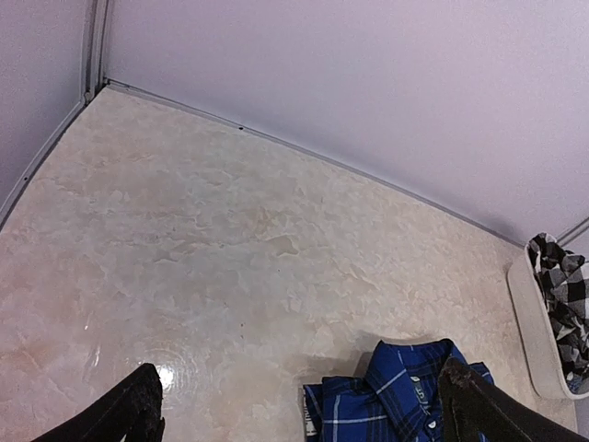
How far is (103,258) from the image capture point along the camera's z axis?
298mm

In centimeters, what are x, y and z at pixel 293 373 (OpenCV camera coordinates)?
(-0.2, 15.9, 31.7)

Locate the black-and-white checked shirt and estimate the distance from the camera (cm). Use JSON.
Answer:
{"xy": [567, 294], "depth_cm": 43.5}

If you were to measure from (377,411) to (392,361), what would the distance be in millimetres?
58

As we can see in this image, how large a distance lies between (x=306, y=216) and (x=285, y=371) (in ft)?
0.708

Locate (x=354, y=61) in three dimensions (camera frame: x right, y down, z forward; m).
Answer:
(0.086, -0.233, 0.430)

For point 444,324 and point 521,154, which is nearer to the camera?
point 444,324

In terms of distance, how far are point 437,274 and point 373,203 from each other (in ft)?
0.541

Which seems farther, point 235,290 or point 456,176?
point 456,176

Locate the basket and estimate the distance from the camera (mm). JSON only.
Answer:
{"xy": [533, 331], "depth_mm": 485}

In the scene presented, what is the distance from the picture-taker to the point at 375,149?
558 millimetres

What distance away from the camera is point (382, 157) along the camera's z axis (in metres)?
0.572

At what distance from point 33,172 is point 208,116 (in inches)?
11.39

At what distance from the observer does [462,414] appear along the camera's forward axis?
0.078 meters

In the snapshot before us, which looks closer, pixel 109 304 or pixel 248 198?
pixel 109 304

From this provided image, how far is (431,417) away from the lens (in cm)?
30.2

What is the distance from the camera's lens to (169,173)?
1.296 ft

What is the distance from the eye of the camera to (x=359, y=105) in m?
0.490

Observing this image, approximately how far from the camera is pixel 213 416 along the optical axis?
0.259 metres
